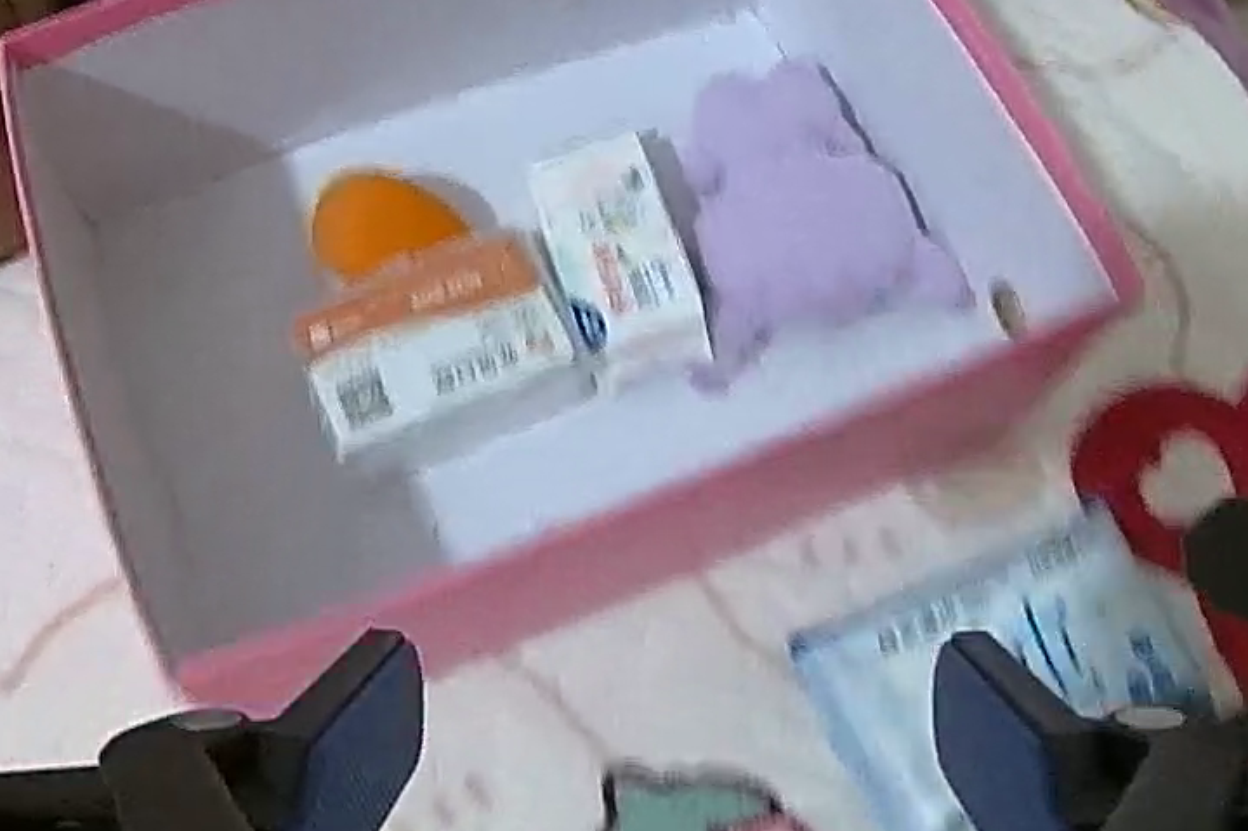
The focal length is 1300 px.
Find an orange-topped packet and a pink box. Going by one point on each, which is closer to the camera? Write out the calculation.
Orange-topped packet: pixel (455, 346), depth ≈ 40.1 cm
Pink box: pixel (483, 33), depth ≈ 45.2 cm
Comparison: 40.1 < 45.2
Closer to the camera: orange-topped packet
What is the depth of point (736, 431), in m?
0.436
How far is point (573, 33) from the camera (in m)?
0.475
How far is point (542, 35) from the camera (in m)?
0.470
